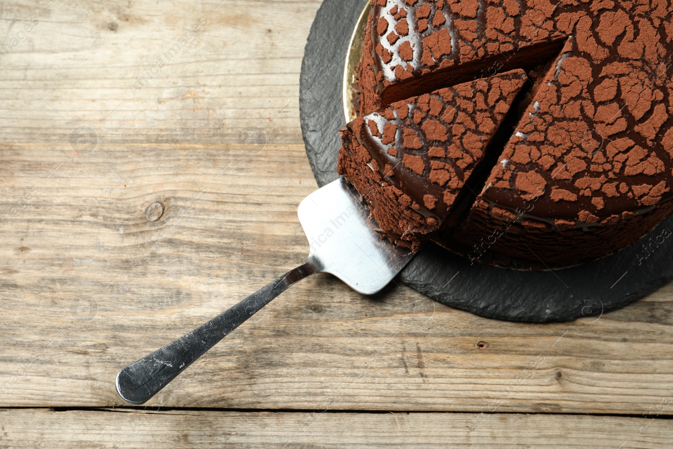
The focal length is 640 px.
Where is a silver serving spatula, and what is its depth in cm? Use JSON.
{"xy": [328, 254], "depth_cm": 34.7}
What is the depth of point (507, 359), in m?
0.359
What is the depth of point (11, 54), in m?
0.392
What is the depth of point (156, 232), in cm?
37.5
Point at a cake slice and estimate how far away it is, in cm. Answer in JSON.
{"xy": [423, 153], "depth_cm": 29.8}
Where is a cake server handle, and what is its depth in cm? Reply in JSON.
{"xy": [198, 341], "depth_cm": 32.4}
